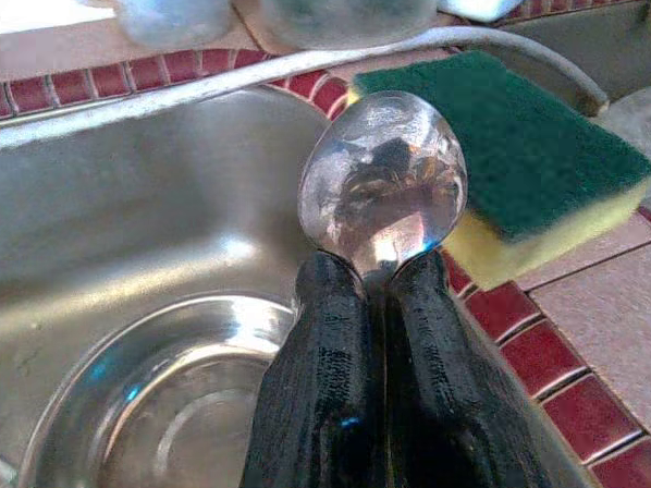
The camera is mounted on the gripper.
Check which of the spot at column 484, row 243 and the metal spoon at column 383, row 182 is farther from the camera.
spot at column 484, row 243
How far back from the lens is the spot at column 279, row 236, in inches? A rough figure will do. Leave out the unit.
12
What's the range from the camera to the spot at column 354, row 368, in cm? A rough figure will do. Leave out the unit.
6
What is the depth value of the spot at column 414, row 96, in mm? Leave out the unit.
109
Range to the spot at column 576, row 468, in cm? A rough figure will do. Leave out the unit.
13
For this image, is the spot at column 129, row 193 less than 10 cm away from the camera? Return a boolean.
False
